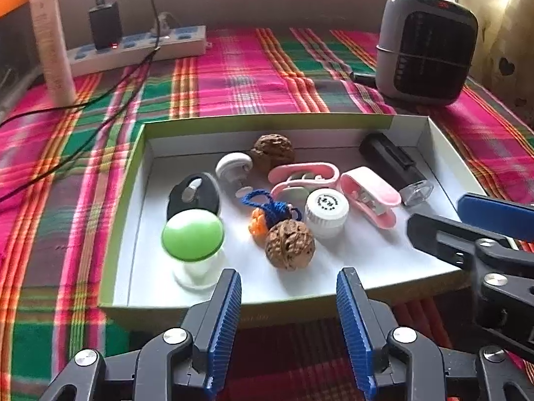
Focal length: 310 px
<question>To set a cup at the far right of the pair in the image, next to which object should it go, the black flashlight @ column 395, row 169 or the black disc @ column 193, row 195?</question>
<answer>the black flashlight</answer>
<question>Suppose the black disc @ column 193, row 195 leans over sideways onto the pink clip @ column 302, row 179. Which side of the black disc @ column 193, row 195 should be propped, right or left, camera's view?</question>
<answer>right</answer>
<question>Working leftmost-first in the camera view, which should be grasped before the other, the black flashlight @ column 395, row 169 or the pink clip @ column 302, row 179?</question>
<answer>the pink clip</answer>
